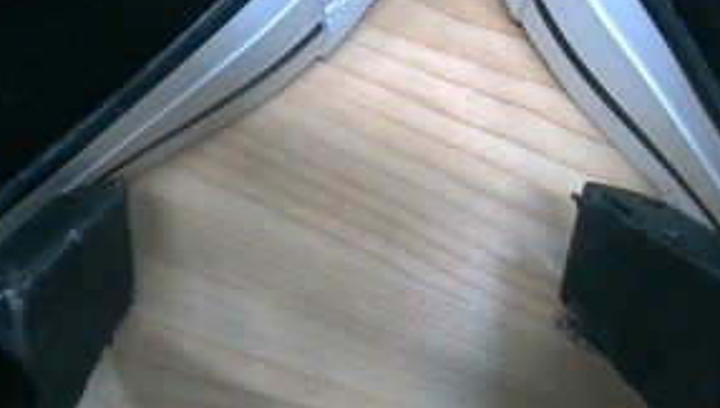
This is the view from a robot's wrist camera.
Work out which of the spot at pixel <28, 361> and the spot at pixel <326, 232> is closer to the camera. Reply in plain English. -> Comparing the spot at pixel <28, 361> with the spot at pixel <326, 232>, the nearer to the camera is the spot at pixel <28, 361>.
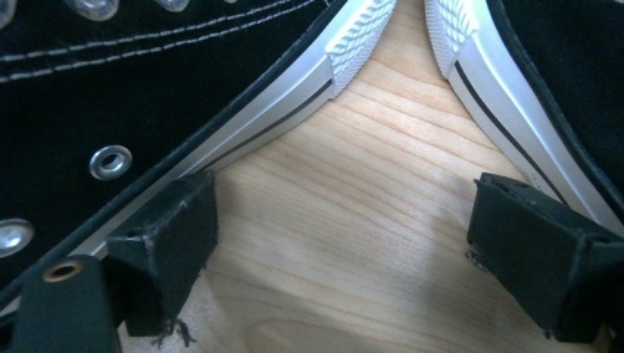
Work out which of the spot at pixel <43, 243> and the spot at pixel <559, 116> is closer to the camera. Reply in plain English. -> Comparing the spot at pixel <43, 243> with the spot at pixel <559, 116>, the nearer to the camera is the spot at pixel <43, 243>.
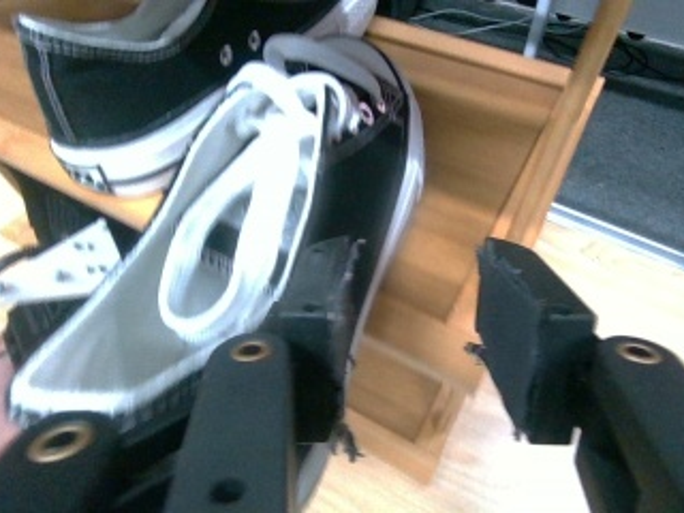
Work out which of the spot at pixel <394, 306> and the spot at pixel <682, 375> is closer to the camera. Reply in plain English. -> Comparing the spot at pixel <394, 306> with the spot at pixel <682, 375>, the nearer to the camera is the spot at pixel <682, 375>.
